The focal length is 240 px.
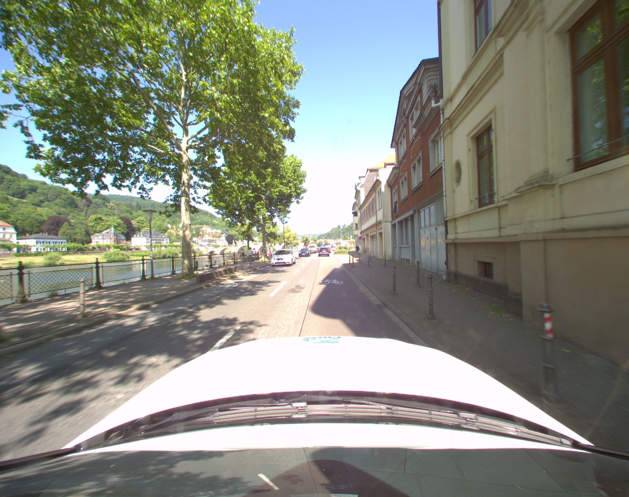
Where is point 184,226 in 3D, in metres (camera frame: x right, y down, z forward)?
(-7.17, -1.10, 12.57)

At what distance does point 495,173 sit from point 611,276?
3.77 meters

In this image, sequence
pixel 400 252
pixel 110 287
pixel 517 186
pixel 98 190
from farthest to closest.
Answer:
pixel 400 252
pixel 98 190
pixel 110 287
pixel 517 186

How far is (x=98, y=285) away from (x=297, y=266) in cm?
1175

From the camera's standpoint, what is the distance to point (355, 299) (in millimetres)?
6797

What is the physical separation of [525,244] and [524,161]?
1.47 metres

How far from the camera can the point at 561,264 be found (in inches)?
130

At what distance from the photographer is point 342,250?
4426 cm

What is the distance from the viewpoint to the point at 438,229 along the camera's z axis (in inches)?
419

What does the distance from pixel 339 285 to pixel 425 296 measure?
3432 millimetres

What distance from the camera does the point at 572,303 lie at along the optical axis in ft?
10.4

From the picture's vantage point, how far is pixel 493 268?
236 inches

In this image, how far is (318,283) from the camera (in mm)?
9975

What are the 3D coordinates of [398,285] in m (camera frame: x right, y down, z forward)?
(2.86, 1.35, 8.43)

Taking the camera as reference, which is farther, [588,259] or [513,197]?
[513,197]

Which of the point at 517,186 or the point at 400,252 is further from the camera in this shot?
the point at 400,252

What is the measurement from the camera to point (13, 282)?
7287 millimetres

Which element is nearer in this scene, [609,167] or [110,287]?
[609,167]

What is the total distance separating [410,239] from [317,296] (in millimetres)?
10835

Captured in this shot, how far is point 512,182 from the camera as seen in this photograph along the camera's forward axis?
456cm

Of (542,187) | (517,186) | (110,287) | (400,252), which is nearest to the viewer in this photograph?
(542,187)

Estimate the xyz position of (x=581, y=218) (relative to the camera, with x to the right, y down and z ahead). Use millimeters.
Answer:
(3551, -380, 3180)

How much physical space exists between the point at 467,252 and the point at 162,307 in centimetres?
917
